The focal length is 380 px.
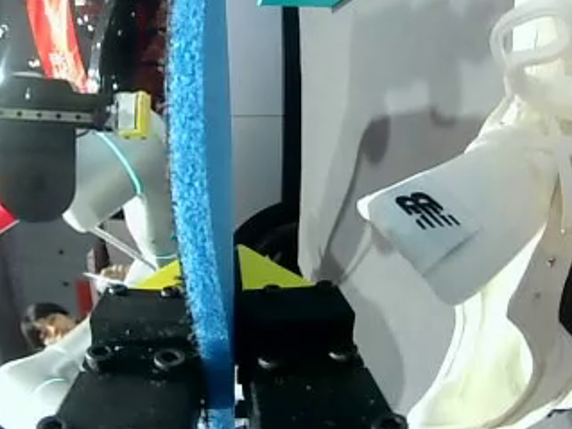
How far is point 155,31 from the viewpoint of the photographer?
7.662 feet

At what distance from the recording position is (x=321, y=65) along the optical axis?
73.5 centimetres

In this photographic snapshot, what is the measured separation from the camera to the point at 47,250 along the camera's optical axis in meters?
5.417

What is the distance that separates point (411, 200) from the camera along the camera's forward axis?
0.452ft

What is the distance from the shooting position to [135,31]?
7.484ft

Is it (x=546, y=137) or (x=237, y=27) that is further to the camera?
(x=237, y=27)

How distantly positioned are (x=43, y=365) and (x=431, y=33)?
2.086 ft

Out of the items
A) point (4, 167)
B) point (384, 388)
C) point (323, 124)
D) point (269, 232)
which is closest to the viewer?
point (4, 167)

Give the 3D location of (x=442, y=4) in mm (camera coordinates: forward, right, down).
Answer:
(315, 165, -193)

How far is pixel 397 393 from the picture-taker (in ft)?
1.521

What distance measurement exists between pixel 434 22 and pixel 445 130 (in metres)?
0.110

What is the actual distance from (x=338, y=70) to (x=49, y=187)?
21.38 inches

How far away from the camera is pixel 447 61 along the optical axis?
330 mm

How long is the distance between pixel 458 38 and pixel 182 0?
336mm

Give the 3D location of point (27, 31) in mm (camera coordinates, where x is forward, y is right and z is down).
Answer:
(4475, -4075, -2707)

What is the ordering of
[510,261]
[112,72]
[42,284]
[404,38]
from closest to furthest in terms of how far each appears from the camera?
[510,261] → [404,38] → [112,72] → [42,284]

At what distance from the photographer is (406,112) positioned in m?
0.431

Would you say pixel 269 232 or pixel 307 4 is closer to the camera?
pixel 307 4

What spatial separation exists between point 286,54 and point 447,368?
8.323 ft

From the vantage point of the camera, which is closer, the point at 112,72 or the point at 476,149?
the point at 476,149

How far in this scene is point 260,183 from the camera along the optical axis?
268.4 cm

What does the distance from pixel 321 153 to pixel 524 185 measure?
0.673 meters

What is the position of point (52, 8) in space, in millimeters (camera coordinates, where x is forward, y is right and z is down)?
(4395, -3571, -3027)
